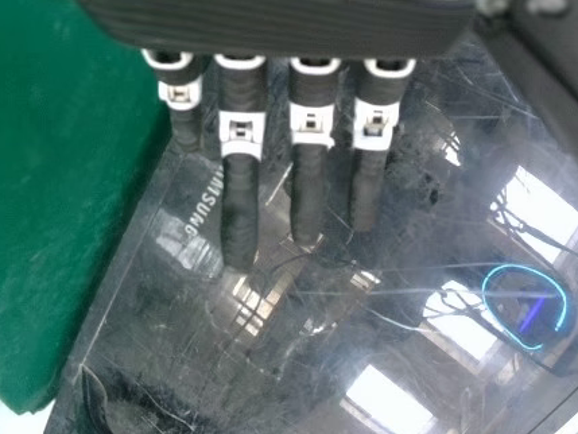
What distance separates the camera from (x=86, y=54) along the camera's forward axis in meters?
0.173

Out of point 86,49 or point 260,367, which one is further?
point 260,367

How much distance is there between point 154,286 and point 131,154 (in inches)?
2.90

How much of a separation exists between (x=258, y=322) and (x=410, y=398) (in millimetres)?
89

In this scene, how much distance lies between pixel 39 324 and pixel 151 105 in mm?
141

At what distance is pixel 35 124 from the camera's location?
17.1cm

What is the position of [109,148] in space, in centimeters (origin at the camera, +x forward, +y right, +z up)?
(23.0, -8.1, 3.0)

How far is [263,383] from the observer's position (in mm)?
282

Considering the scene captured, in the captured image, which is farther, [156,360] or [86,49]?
[156,360]

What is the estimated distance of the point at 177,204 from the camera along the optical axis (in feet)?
0.847

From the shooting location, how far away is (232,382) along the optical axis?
0.286m

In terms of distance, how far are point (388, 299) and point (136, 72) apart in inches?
6.15

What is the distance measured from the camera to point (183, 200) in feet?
0.841

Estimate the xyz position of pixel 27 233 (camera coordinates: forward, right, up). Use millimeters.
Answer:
(209, -111, -9)

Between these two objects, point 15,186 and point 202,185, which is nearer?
point 15,186

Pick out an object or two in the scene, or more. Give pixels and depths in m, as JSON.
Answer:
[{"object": "oven door", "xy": [332, 329], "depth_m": 0.263}]

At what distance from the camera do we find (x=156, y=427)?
31.3cm

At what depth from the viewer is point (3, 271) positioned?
0.685 feet
